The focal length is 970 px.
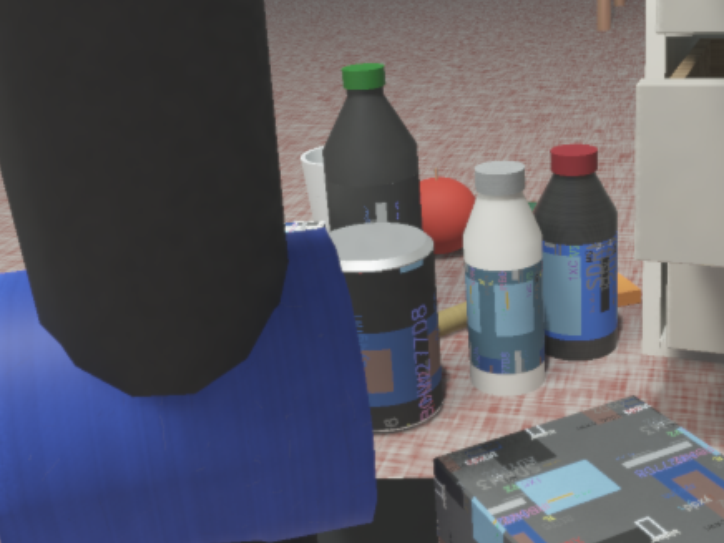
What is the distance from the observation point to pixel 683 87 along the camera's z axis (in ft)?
1.476

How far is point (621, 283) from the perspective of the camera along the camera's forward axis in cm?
73.0

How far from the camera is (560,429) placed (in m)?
0.267

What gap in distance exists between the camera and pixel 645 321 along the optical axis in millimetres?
638

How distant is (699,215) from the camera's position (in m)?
0.469

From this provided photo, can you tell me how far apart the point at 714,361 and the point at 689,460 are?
0.407m

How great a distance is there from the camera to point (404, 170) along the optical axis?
2.208 feet

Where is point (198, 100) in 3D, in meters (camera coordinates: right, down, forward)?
(-0.039, -0.041, 0.230)

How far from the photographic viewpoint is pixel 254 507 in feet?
0.929

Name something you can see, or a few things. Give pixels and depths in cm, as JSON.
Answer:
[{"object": "can", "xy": [394, 319], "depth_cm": 55.2}, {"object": "bottle", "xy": [503, 284], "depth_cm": 58.4}]

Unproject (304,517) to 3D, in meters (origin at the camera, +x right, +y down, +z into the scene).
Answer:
(-0.017, 0.072, 0.292)

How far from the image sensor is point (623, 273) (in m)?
0.778
